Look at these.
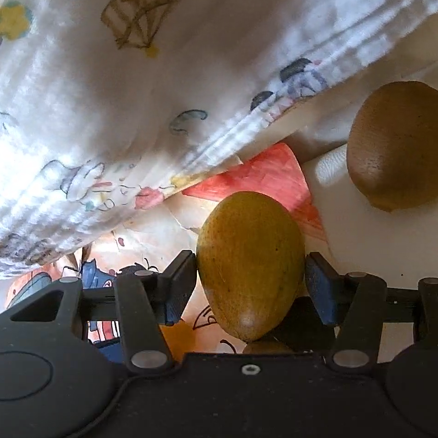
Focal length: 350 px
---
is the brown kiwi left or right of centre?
right
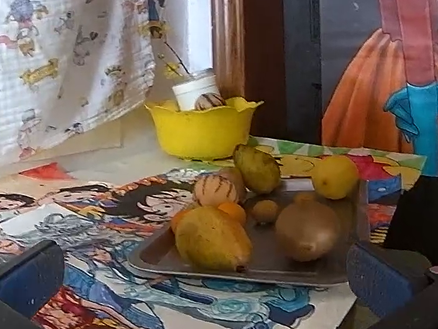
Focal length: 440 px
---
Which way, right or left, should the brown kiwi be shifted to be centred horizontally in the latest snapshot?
left
